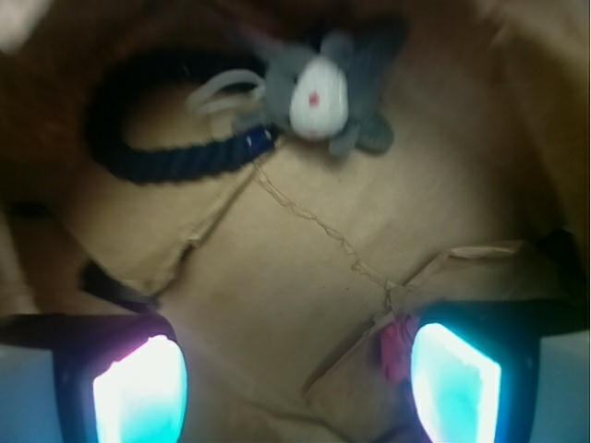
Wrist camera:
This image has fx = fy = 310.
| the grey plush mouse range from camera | 0.117 metres |
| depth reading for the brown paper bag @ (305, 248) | 0.170 metres |
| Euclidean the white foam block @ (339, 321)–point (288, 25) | not found |
